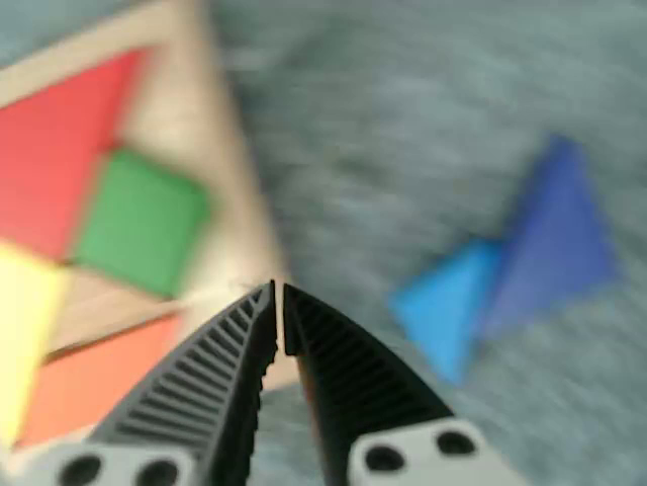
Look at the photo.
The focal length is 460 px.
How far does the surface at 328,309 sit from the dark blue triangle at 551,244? 6.9 cm
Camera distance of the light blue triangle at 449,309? 13.8 cm
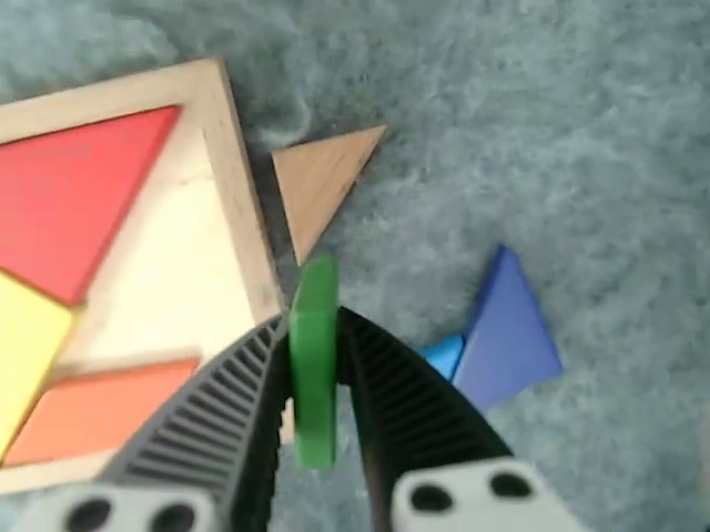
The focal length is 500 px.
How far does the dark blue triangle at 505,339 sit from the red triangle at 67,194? 14.0 cm
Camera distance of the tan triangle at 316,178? 14.7 cm
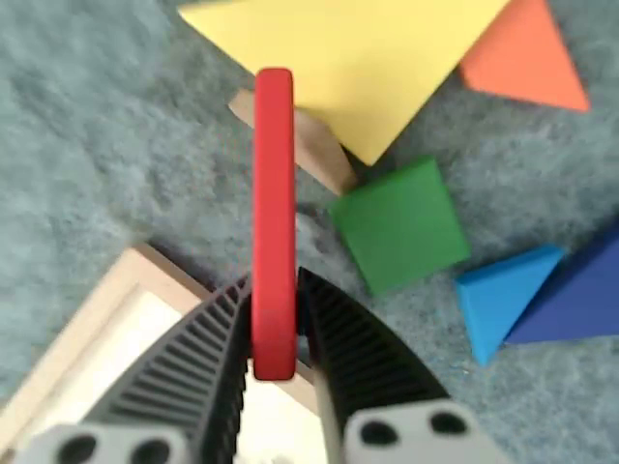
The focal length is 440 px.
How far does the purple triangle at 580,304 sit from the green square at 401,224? 6.7 cm
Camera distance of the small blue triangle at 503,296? 14.6 cm
